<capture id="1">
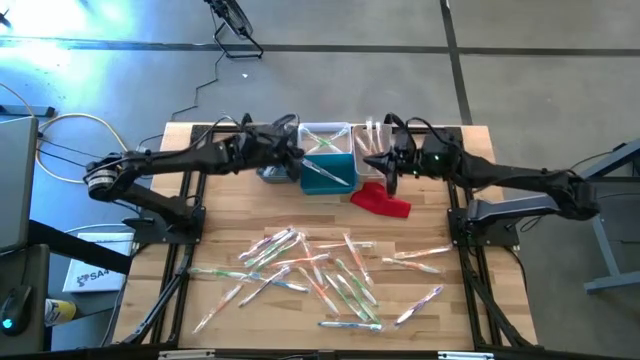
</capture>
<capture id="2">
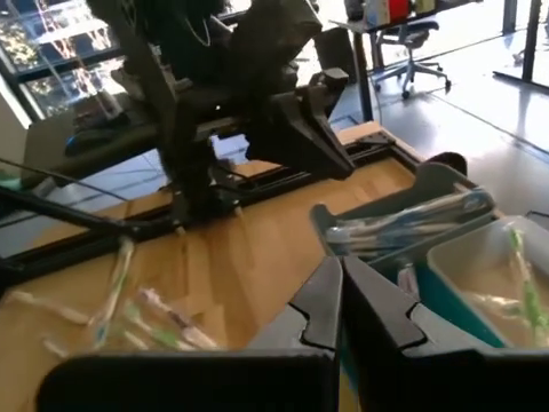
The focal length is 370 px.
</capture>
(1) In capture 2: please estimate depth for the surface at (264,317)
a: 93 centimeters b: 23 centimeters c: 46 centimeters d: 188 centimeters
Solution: c
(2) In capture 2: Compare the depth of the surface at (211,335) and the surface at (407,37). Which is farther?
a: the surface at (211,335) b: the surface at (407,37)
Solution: b
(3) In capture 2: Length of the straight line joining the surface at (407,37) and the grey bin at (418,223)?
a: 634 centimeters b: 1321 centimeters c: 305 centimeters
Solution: c
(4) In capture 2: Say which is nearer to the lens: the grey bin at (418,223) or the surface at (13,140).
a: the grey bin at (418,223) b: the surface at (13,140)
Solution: a
